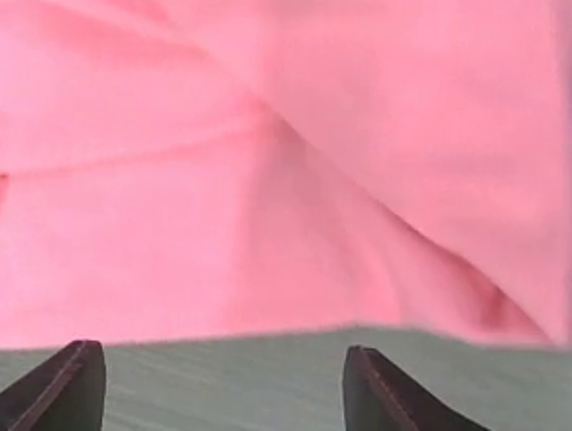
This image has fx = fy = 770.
Am I right that point column 107, row 412 is closer to the camera than point column 299, row 65, or not? True or false?
False.
Report the point-to-point distance between point column 539, row 217 and point column 299, row 65. Give it in centimetres. Digits only.
7.7
How far is point column 10, row 315 from where the picture was taken? Give it in centimetres. Digits only.
27.1
Please compute the straight-line distance between point column 170, row 126 and point column 10, row 315. Give it in centimetres. Digits only.
9.4
